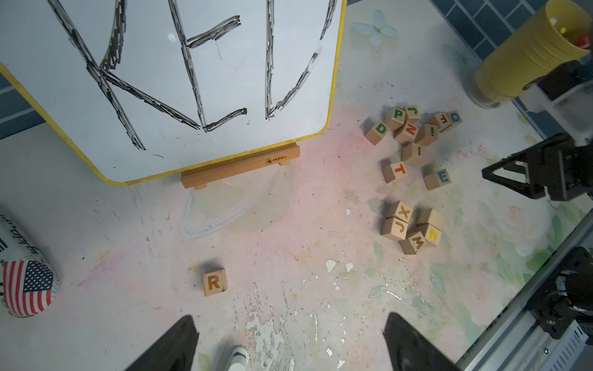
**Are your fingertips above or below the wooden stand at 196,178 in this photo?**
Below

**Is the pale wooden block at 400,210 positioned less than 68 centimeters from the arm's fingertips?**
Yep

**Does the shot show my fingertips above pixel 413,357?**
Yep

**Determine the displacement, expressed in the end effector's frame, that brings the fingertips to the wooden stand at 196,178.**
Left 14.0 centimeters, then down 2.8 centimeters, then forward 22.9 centimeters

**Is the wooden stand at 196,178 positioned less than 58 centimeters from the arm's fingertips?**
Yep

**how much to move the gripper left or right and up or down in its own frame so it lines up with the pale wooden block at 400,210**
Right 20.1 centimeters, then down 10.1 centimeters

